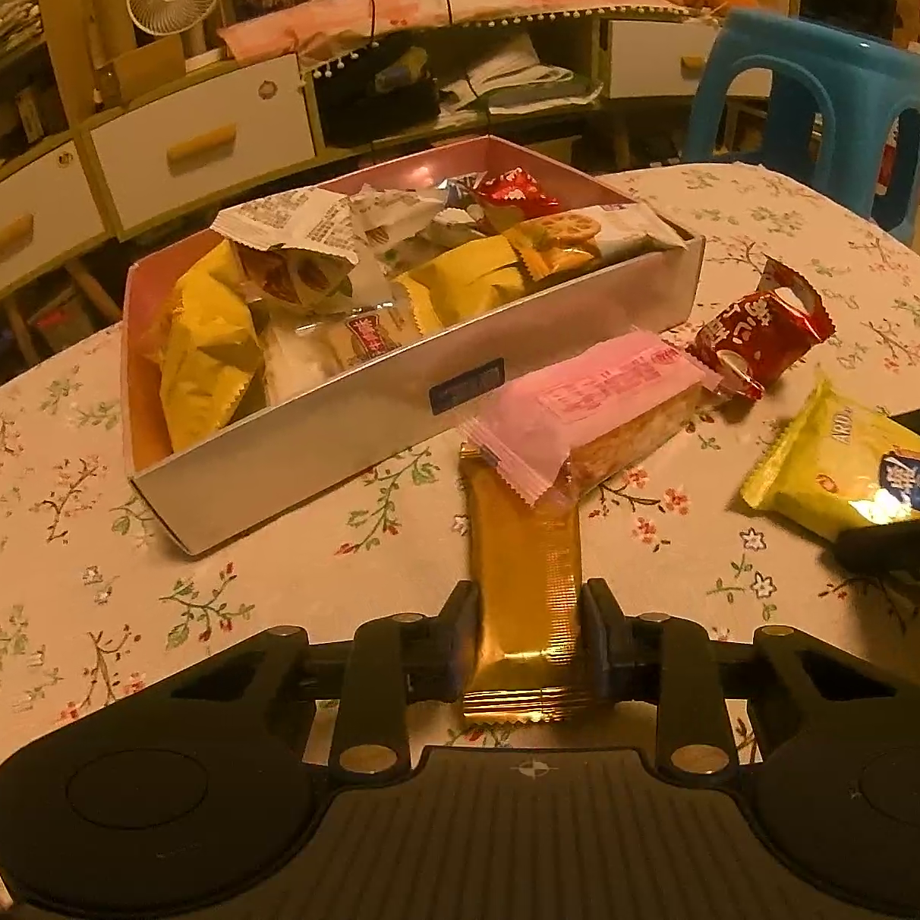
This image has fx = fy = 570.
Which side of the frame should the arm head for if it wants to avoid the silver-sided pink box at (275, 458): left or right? right
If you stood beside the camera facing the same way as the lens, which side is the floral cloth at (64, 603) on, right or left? left
